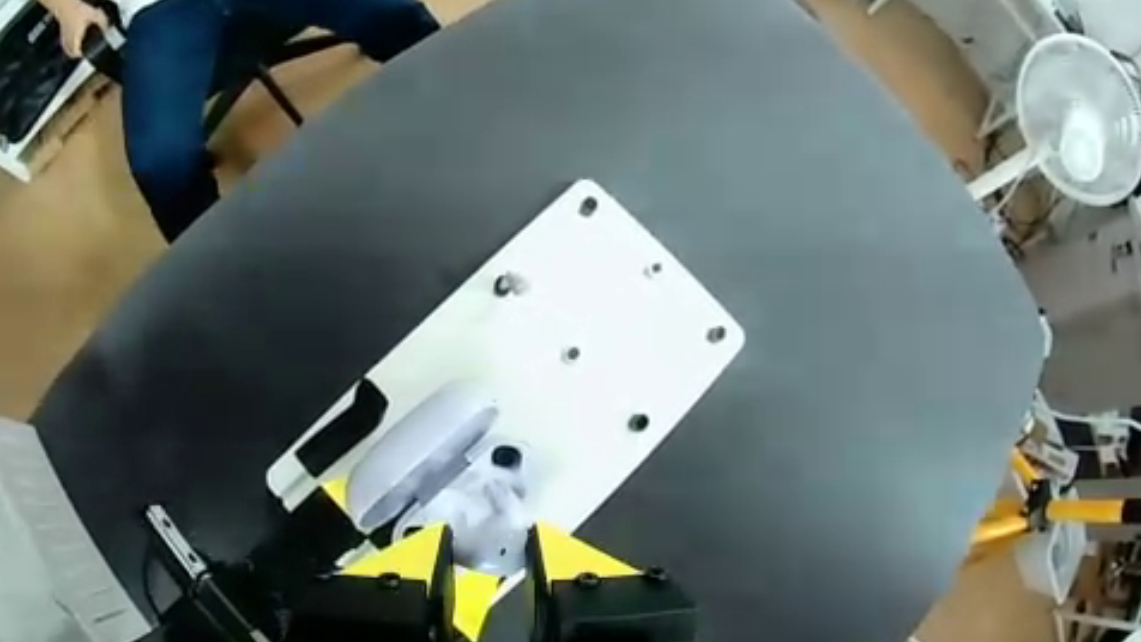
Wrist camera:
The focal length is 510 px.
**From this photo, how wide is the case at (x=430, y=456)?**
2.1 centimeters

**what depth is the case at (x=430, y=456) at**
12.8 centimeters

